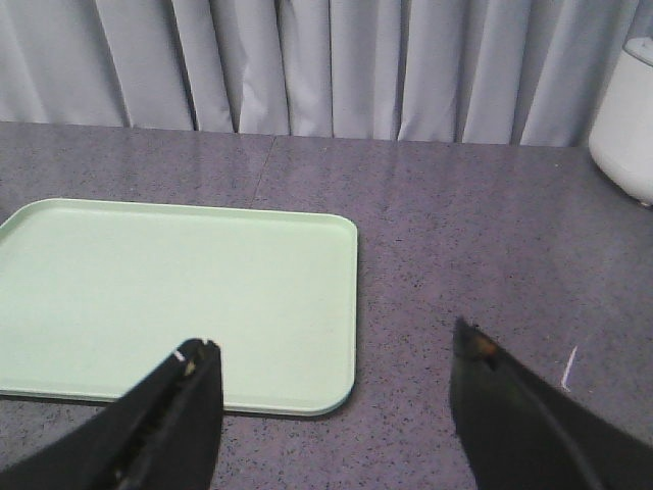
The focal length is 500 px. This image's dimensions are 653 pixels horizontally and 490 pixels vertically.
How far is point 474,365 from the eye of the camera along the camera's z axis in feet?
0.32

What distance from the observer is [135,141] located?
2.499 feet

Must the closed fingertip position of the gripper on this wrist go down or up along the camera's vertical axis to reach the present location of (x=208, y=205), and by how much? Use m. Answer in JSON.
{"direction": "up", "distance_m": 0.065}

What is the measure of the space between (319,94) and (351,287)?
39.1 cm

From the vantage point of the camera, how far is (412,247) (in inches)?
21.43

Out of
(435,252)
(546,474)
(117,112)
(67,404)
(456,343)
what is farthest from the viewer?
(117,112)

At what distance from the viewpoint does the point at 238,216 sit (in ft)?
1.89

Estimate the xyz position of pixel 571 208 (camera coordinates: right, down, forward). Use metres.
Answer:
(0.306, -0.030, 0.623)

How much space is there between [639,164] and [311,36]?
45.3cm

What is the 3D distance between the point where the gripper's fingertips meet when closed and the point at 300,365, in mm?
292

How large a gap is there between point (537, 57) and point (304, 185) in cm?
37.8

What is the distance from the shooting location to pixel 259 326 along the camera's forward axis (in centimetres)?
43.4

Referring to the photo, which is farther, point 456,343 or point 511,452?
point 456,343

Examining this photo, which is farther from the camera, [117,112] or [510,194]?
[117,112]

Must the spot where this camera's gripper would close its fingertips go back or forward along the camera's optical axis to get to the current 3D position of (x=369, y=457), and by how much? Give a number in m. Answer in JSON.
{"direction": "forward", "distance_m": 0.221}

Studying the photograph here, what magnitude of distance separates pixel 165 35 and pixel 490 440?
75.4 centimetres

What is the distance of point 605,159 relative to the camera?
0.65m

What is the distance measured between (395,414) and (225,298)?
0.18 meters

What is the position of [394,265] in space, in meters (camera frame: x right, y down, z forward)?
(0.073, 0.034, 0.515)

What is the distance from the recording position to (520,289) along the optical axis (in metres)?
0.49

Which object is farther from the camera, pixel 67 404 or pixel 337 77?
pixel 337 77

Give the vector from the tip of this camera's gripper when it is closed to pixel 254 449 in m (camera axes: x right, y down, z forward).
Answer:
(-0.049, 0.114, 0.224)

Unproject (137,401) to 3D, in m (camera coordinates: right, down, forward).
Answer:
(-0.031, 0.028, 0.084)

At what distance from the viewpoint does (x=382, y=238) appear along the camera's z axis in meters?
0.56

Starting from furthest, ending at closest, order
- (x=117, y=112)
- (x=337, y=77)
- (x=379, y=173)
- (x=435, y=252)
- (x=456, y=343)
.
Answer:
(x=117, y=112) > (x=337, y=77) > (x=379, y=173) > (x=435, y=252) > (x=456, y=343)

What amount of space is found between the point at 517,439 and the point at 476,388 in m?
0.02

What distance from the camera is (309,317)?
0.44 m
